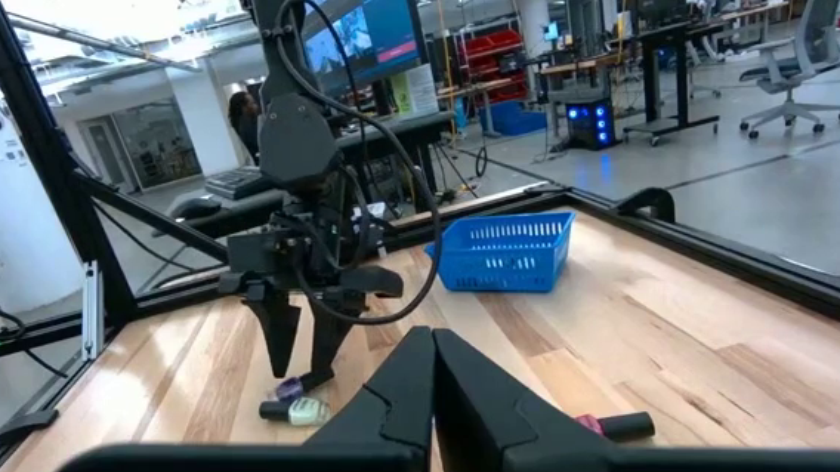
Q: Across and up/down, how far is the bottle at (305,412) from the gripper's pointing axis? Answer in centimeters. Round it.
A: left 8 cm; down 20 cm
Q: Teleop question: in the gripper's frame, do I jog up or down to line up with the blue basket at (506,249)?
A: down
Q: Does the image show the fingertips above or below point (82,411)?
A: above
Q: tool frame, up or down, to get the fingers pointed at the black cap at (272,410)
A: down
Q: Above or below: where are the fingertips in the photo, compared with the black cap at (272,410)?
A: above
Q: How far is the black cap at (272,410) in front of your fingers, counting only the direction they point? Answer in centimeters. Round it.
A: 25 cm
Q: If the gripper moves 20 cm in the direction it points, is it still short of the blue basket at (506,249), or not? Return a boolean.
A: true
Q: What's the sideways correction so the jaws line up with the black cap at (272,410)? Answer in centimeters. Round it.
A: left 11 cm
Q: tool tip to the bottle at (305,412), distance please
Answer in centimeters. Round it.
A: 32 cm
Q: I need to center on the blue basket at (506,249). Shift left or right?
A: right
